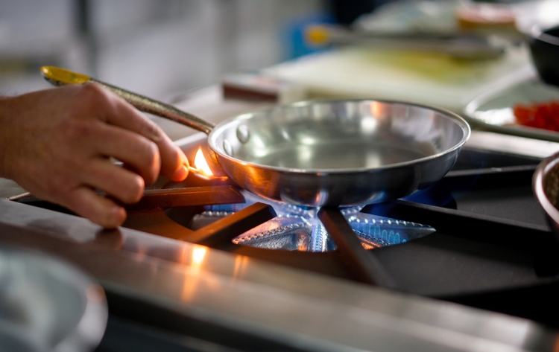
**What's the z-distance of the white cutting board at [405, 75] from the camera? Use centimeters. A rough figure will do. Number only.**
118

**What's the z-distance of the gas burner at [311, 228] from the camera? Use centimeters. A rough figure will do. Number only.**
65

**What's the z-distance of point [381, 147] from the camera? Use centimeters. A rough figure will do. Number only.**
73

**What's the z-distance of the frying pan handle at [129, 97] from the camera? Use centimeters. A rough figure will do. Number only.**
69

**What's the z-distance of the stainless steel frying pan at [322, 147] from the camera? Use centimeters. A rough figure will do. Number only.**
74

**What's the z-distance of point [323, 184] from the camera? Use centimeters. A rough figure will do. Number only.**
60

